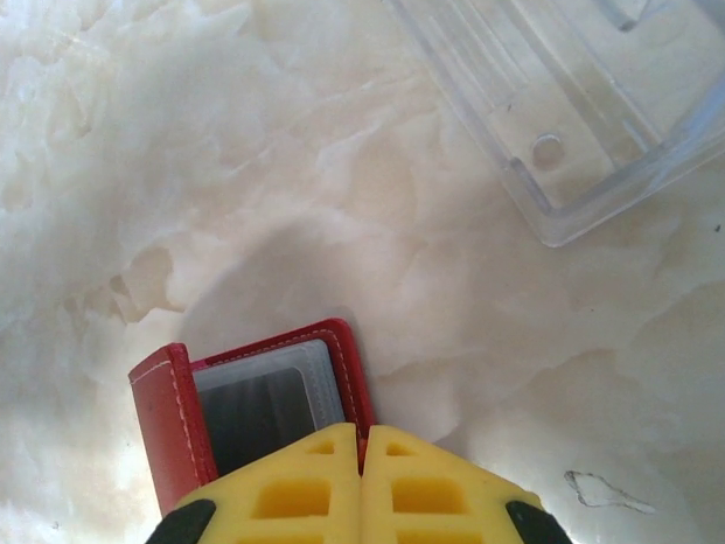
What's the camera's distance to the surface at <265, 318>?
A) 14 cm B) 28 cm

A

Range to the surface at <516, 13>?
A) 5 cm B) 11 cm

B

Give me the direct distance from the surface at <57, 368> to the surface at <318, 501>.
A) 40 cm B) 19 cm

B

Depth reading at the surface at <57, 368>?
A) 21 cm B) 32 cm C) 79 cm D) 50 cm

A

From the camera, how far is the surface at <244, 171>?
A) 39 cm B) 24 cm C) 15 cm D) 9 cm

C

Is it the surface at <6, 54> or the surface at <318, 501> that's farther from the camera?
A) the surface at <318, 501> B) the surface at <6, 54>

B

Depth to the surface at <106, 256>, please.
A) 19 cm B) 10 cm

A

